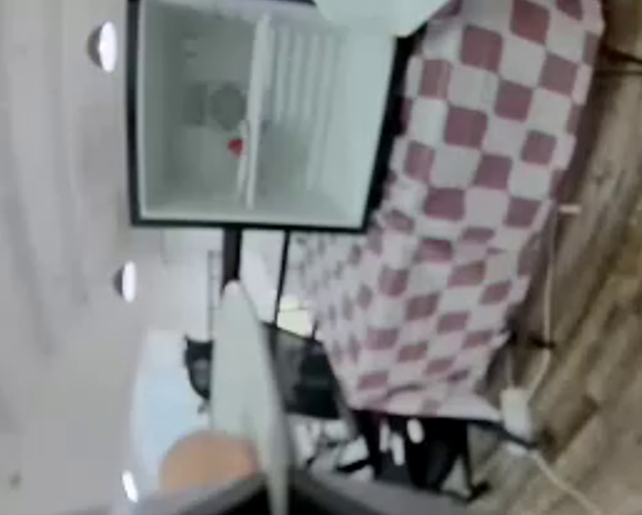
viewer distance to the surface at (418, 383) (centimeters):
89
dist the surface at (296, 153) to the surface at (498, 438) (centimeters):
114
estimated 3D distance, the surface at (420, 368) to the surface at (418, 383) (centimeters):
5
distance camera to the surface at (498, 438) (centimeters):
118
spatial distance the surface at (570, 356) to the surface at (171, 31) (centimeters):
138
